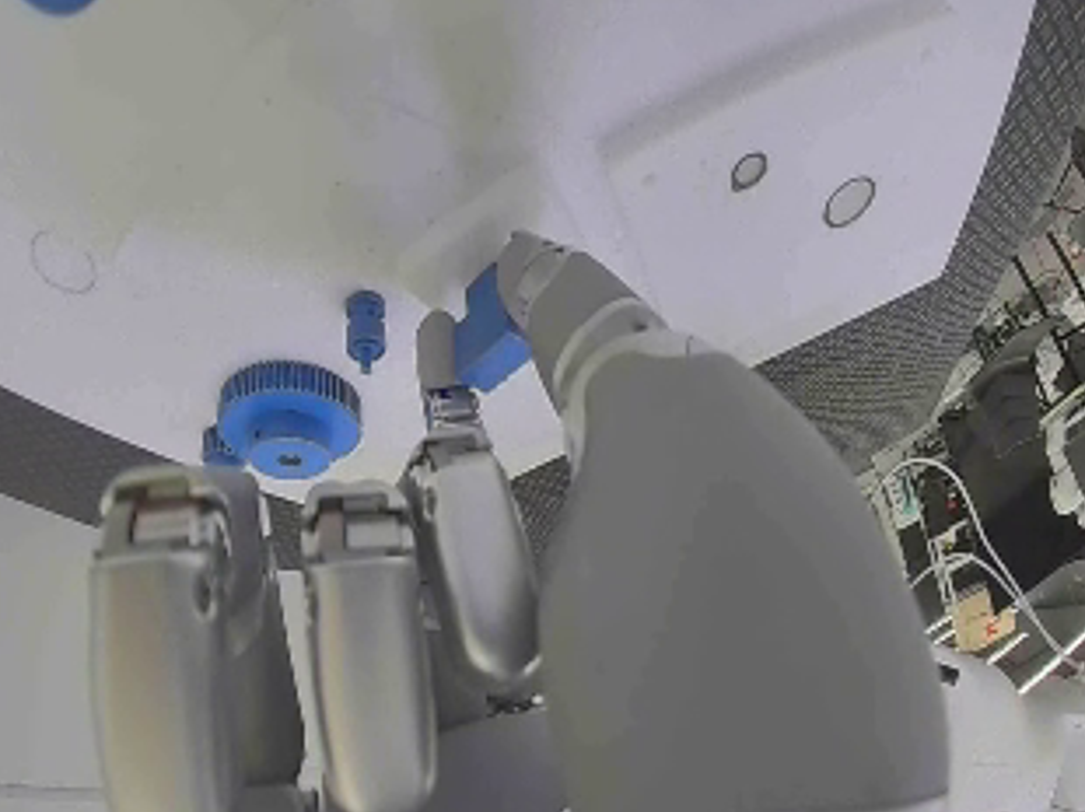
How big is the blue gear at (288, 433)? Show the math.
True size ≈ 4.3 cm
Endpoints: (288, 362), (288, 477)
Apparent size = 477 − 362 = 115 px
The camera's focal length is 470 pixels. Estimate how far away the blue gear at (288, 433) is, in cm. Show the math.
Depth = focal length × true size ÷ apparent size = 470 × 4.3 ÷ 115 = 17.6 cm
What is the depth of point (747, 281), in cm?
18.1
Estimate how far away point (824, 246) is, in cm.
17.2
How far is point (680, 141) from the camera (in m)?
0.122
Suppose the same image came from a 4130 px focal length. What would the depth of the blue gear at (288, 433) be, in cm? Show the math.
Depth = focal length × true size ÷ apparent size = 4130 × 4.3 ÷ 115 = 154.4 cm
